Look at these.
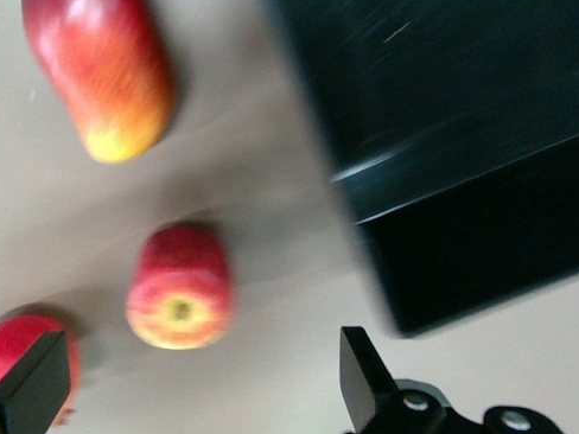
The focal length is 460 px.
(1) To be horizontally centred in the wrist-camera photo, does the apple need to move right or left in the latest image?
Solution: Right.
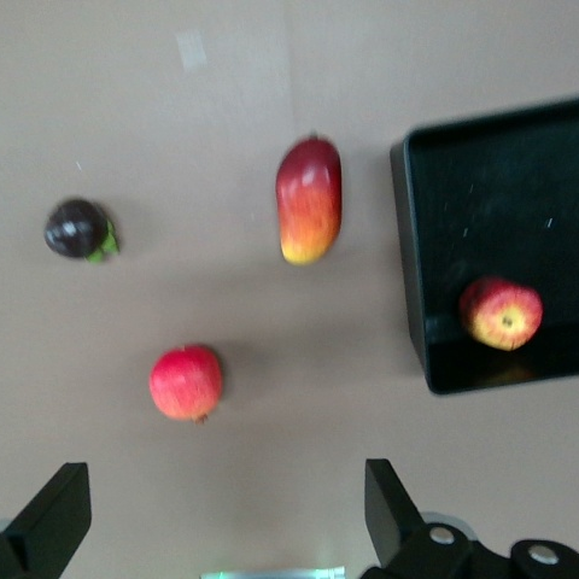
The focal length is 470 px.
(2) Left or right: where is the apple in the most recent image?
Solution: Right.
